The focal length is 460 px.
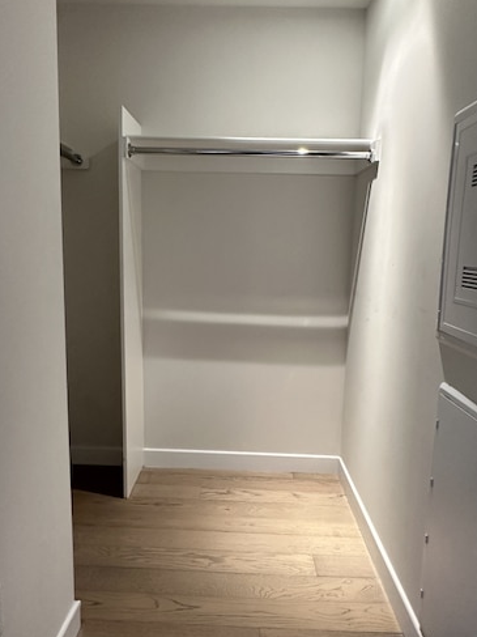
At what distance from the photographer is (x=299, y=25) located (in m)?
2.39

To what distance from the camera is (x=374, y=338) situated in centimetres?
209

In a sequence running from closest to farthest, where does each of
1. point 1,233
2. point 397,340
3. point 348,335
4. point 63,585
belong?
point 1,233 → point 63,585 → point 397,340 → point 348,335

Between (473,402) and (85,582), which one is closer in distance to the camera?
(473,402)

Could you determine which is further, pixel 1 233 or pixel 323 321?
pixel 323 321

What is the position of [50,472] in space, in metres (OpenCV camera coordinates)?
(-0.55, 0.45, 1.35)

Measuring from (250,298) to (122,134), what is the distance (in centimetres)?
108

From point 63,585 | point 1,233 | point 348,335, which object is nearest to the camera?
point 1,233

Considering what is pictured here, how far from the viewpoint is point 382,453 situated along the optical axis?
6.35 feet

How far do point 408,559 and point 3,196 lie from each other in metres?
1.70

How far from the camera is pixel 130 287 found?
7.60 feet

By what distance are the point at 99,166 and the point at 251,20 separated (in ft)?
3.67

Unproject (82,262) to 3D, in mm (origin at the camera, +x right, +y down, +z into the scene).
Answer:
(-887, -325, 2592)

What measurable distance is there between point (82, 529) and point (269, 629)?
1.00 m

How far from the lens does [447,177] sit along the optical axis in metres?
1.37

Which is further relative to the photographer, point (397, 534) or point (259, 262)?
point (259, 262)

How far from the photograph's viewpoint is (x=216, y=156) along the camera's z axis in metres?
2.35

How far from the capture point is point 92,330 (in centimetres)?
265

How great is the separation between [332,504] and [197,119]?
219cm

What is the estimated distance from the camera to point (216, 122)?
2.48m

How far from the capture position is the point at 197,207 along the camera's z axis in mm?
2528

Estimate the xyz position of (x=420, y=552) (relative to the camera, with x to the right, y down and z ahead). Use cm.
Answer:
(60, 77, 153)

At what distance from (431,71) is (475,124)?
45 cm
